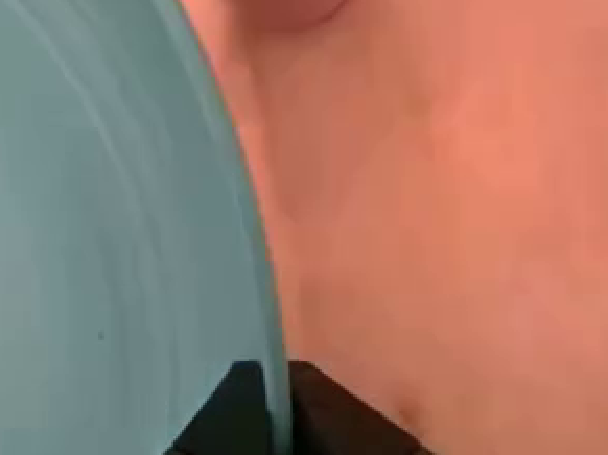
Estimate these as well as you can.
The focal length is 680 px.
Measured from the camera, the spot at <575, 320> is 7.3in away.
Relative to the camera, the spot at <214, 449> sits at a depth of 2.8in.
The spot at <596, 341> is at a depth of 7.2in.
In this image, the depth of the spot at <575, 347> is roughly 7.2in.
